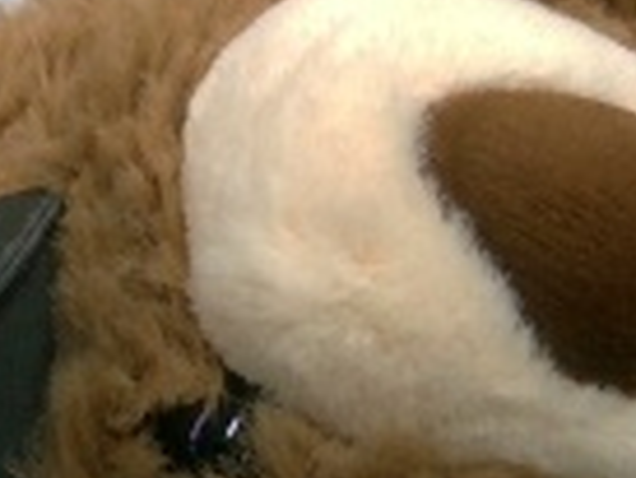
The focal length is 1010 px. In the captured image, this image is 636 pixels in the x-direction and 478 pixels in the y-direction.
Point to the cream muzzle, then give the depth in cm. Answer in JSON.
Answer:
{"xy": [452, 206], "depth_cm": 8.1}

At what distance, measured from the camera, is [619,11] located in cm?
14.0

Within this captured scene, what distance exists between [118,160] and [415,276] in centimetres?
3.3

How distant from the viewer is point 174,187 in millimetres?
93

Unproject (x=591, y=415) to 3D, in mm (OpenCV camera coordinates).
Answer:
(22, 14, 81)

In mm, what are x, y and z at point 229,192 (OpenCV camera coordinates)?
(-7, -4, 83)

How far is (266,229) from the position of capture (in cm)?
8.1

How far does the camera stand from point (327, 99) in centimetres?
8.2

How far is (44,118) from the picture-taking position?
0.323 feet

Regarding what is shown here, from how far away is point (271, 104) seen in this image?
3.26 inches

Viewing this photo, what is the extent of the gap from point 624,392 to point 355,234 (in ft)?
0.082

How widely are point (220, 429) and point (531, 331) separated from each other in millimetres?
27

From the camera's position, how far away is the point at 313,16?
0.087 m

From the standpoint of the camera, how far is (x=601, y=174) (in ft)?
0.266
